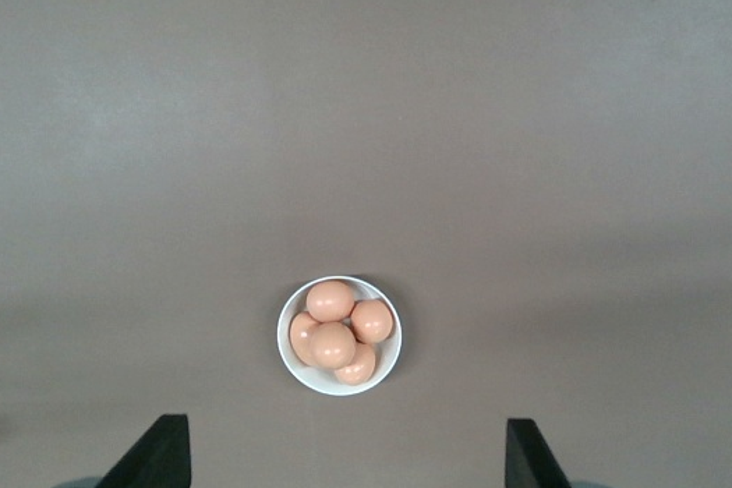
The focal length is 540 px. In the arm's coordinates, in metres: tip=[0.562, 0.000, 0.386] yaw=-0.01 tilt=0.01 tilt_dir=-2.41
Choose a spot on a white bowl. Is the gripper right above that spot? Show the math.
White bowl: pixel (321, 381)
Where the gripper would land: (378, 244)
Error right in the picture: about -0.056 m
Error up in the picture: about -0.130 m
Picture right, in the arm's axes = (cos(yaw), sin(yaw)) = (cos(-0.01), sin(-0.01)) = (1.000, -0.010)
Picture up, in the arm's axes = (-sin(yaw), cos(yaw)) = (0.010, 1.000)
Move = error right * picture right + error up * picture up = -0.056 * (1.000, -0.010) + (-0.130) * (0.010, 1.000) = (-0.057, -0.129) m
Goal = tip + move = (0.562, 0.000) + (-0.057, -0.129) = (0.505, -0.129) m
Length of the move = sqrt((-0.057)^2 + (-0.129)^2) = 0.141 m
Lined up (within 0.02 m)? 0.141 >= 0.02, so no
